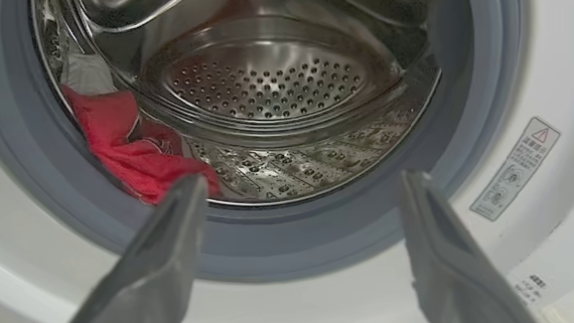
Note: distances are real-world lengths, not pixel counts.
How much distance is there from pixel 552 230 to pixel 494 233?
1.64 inches

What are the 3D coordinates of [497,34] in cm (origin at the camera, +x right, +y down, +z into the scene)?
(12.3, -7.5, 28.0)

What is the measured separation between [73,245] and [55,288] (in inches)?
1.85

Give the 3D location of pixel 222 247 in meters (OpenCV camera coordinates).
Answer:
(-0.050, 0.068, 0.388)

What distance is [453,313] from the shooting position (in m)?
0.07

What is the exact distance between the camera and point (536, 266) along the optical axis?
361 millimetres

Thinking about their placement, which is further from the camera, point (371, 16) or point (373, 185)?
point (371, 16)

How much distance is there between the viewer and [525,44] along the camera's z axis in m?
0.29

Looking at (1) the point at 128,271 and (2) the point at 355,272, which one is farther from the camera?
(2) the point at 355,272

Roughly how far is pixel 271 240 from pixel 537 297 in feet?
0.72

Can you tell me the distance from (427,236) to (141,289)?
49mm

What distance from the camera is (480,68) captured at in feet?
0.97

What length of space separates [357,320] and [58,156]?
0.27 meters

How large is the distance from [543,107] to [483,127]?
41mm

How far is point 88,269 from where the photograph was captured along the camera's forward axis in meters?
0.39

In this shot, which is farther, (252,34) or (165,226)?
(252,34)

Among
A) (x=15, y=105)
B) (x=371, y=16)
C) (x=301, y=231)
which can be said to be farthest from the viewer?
(x=371, y=16)

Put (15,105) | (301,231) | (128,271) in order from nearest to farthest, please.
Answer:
1. (128,271)
2. (15,105)
3. (301,231)

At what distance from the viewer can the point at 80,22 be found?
66.4cm

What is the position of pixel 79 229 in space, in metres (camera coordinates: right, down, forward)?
(-0.151, 0.049, 0.362)

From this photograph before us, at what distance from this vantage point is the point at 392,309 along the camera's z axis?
407 millimetres

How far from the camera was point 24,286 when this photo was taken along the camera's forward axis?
385mm

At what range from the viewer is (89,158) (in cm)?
38.8
